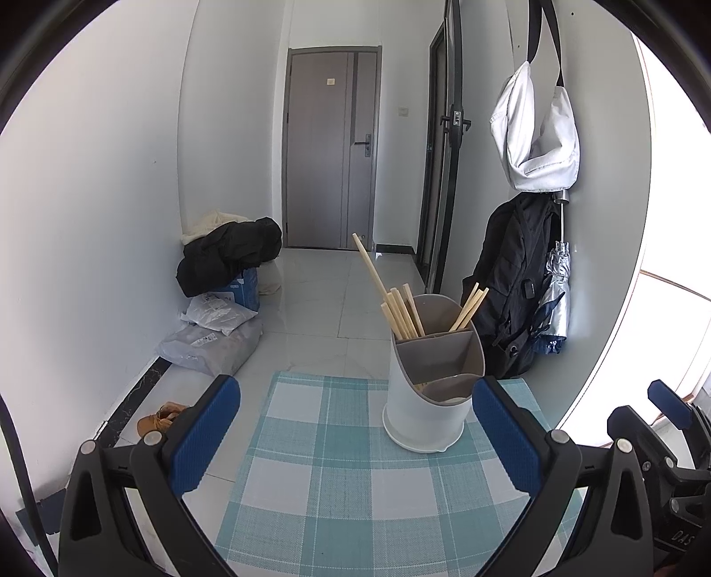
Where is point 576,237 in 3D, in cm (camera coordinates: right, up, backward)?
(45.1, 13.3, -41.0)

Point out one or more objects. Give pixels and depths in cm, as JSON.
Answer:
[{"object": "white utensil holder", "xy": [428, 389], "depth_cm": 27.5}, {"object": "teal checked mat", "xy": [337, 479], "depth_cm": 27.4}, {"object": "black backpack", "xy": [510, 302], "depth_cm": 49.1}, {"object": "folded umbrella", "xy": [556, 302], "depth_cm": 42.0}, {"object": "white bag", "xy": [528, 132], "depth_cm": 37.8}]

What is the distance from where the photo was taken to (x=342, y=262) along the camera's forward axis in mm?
2241

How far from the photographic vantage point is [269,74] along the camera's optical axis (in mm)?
1602

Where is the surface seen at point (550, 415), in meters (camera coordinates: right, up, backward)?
(0.432, -0.248, -0.454)

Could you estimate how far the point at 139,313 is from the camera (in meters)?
0.80

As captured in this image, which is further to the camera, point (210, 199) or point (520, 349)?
point (210, 199)

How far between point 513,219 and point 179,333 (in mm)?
1237

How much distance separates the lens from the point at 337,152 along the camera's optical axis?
84.30 inches

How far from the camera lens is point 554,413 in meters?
0.44

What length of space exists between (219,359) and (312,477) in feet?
2.55

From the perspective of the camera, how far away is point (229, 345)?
0.98 metres

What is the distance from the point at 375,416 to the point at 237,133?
179.6 cm

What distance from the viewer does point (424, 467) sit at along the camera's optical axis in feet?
0.95

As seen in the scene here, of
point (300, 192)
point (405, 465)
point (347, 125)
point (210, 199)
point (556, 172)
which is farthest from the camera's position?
point (300, 192)

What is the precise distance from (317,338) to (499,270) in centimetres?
92.8

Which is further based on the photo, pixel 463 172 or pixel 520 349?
pixel 463 172

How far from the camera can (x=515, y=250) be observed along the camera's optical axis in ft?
1.49
